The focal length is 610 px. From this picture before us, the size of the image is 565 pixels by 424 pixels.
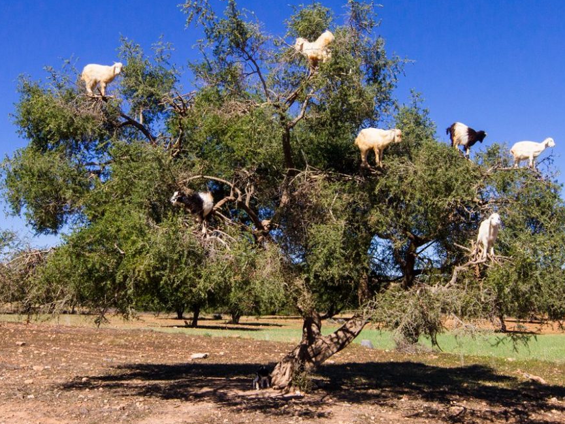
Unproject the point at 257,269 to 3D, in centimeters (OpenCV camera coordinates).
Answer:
(-42, 97, 1032)

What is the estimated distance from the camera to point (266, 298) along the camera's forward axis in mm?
10170

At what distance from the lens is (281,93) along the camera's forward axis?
38.6 ft

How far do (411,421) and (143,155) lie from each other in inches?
260

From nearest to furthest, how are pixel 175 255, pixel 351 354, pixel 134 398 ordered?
pixel 175 255 → pixel 134 398 → pixel 351 354

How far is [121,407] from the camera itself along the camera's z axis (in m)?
10.8

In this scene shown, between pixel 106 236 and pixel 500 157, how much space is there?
7345 millimetres

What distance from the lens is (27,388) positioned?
12.6 meters

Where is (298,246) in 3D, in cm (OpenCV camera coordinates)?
(32, 67, 1190)

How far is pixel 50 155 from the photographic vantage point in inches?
486

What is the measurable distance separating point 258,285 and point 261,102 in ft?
11.9

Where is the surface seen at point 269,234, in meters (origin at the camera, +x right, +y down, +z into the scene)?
(-0.25, 0.44, 11.90)

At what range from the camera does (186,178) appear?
1115cm

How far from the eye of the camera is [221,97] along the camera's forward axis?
40.4 feet

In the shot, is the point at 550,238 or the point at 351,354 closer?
the point at 550,238

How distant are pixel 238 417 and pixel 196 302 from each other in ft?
8.76

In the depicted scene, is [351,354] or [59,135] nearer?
[59,135]

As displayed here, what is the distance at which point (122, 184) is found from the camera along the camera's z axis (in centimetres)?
1092

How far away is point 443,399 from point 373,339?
69.8 feet

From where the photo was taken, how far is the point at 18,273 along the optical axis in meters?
11.8

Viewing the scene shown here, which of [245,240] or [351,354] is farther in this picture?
[351,354]

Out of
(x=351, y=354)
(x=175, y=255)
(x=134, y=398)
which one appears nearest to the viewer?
(x=175, y=255)

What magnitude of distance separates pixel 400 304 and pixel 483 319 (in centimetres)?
140
